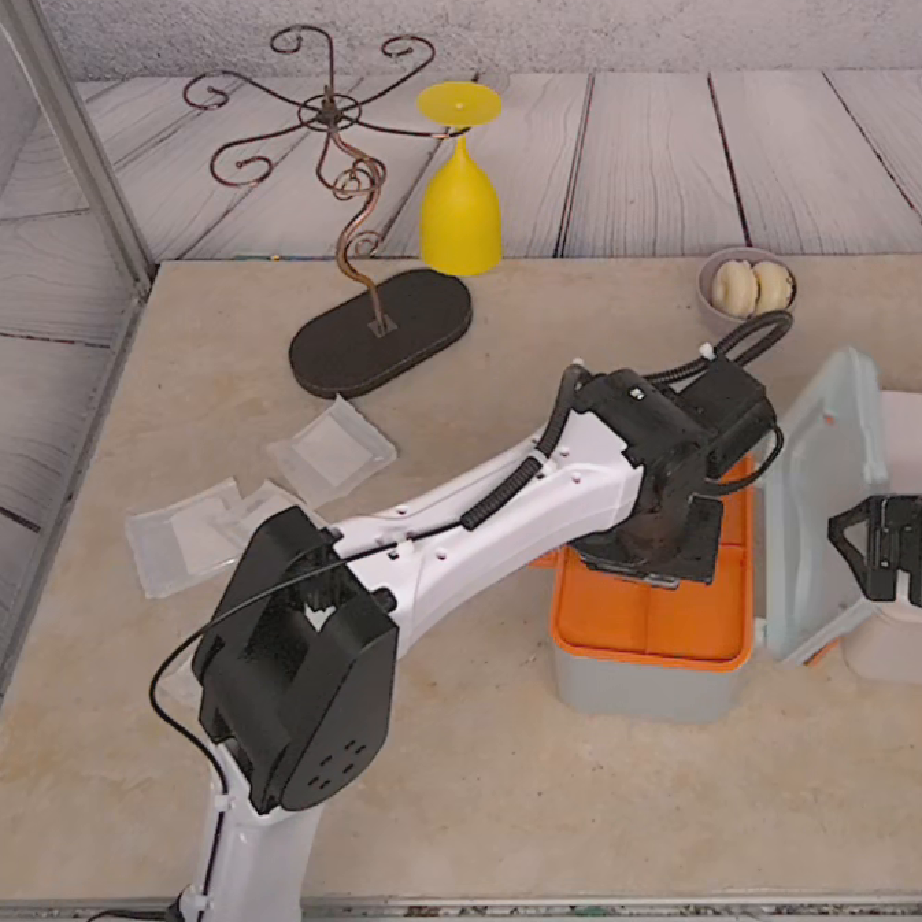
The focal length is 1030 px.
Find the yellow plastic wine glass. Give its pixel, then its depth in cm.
(461, 202), 96.5 cm
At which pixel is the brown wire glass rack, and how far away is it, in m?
(347, 337), 1.150 m
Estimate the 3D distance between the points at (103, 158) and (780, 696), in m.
0.900
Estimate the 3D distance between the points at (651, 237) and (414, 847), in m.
0.715
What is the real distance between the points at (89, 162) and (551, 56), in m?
0.518
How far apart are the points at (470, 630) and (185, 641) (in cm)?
49.3
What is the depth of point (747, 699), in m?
0.886
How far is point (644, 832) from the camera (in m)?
0.829
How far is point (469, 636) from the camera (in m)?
0.943
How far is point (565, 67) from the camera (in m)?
1.081
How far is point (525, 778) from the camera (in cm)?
85.6
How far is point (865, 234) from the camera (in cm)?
125.0
